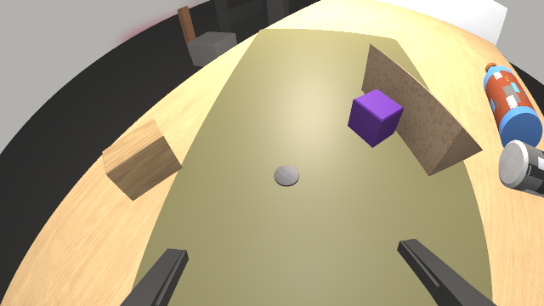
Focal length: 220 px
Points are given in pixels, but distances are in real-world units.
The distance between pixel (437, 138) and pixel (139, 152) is 24.9 cm.
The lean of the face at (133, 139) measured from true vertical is 90°.
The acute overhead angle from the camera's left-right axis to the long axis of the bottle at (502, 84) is 59°.
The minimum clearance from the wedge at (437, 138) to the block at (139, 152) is 22.1 cm.
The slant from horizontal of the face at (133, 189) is 90°.
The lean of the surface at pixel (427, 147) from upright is 0°.
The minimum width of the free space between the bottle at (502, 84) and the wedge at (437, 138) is 4.3 cm.
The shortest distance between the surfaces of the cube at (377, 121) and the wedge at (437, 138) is 0.6 cm.
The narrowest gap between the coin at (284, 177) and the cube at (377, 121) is 7.5 cm.
